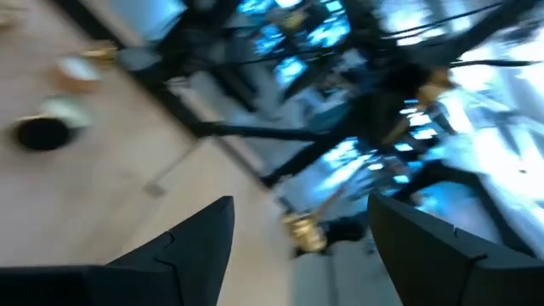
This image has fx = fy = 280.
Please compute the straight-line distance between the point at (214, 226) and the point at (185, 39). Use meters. Around 0.573 meters.
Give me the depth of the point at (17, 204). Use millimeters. It's roughly 296 millimeters from the lens.
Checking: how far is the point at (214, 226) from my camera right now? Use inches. The point at (214, 226) sits about 3.2 inches away.
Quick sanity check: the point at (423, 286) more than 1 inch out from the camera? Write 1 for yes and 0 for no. 1
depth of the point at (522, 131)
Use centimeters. I'd say 238.3 centimeters.
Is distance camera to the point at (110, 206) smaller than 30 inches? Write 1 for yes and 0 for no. 1
